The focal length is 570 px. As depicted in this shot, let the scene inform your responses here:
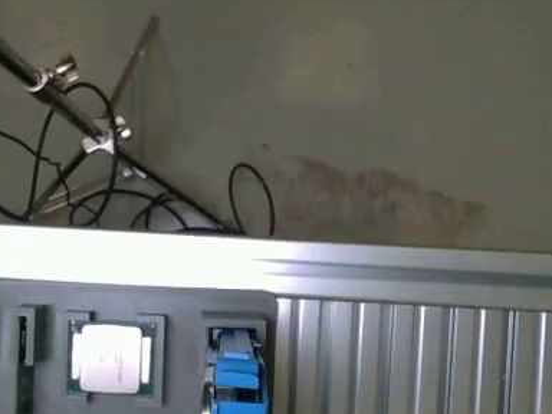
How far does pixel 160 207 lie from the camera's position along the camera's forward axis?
3.814 feet

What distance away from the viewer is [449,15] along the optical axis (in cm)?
130.5

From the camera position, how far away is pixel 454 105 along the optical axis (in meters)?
1.282

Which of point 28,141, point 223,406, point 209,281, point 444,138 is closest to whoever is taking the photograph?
point 223,406

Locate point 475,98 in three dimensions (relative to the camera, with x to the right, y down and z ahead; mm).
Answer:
(425, -231, 1288)

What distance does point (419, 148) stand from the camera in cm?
126.4

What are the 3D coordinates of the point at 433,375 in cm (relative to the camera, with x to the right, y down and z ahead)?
(10.2, 11.1, 37.3)

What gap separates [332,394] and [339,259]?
0.088m

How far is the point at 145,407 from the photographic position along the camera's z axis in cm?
34.7

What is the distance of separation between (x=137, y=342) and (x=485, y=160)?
1091 millimetres

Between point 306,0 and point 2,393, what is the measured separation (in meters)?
1.119

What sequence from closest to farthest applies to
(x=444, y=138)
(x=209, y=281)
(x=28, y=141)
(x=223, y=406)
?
1. (x=223, y=406)
2. (x=209, y=281)
3. (x=28, y=141)
4. (x=444, y=138)

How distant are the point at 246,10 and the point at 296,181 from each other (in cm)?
38.7

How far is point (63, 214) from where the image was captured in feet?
3.262

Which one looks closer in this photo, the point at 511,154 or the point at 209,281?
the point at 209,281

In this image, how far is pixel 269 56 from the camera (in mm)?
1252

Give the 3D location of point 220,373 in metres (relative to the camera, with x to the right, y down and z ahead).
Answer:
(-0.020, 0.060, 0.201)

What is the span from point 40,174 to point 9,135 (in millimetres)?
113

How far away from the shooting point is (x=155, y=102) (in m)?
1.215

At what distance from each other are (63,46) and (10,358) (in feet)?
3.342

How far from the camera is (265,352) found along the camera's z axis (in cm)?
36.1

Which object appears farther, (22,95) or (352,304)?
(22,95)

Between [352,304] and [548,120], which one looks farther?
[548,120]
